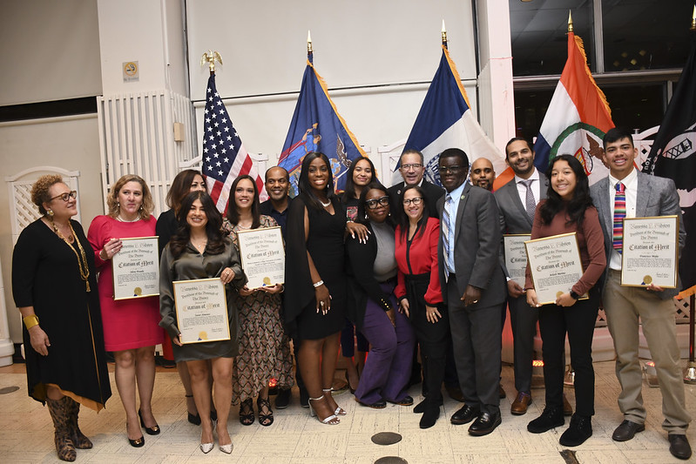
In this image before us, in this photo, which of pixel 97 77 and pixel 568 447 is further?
pixel 97 77

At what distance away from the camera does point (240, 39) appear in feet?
19.0

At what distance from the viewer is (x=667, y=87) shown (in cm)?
575

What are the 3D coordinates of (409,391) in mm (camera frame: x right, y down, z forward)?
(467, 1205, 3951)

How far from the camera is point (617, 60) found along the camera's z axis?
5.70m

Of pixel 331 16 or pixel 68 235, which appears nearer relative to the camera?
pixel 68 235

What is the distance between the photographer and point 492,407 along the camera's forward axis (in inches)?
128

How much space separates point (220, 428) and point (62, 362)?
1.01 m

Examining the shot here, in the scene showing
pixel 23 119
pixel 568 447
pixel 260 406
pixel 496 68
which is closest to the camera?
pixel 568 447

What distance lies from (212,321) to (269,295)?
0.50 meters

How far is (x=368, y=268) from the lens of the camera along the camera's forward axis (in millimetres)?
3443

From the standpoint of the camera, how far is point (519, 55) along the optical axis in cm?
579

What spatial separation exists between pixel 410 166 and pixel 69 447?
110 inches

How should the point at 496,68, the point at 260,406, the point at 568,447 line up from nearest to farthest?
the point at 568,447 → the point at 260,406 → the point at 496,68

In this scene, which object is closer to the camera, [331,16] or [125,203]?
[125,203]

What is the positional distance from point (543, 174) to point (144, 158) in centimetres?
399

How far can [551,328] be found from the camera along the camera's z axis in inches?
122

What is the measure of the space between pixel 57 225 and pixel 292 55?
3407 mm

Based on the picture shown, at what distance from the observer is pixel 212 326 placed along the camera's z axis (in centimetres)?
305

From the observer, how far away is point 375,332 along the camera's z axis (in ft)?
11.6

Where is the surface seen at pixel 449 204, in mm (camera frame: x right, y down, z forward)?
(638, -176, 3301)

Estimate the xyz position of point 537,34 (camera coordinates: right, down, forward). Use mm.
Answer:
(2090, -2186, 5781)

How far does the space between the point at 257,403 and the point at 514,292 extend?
6.20ft
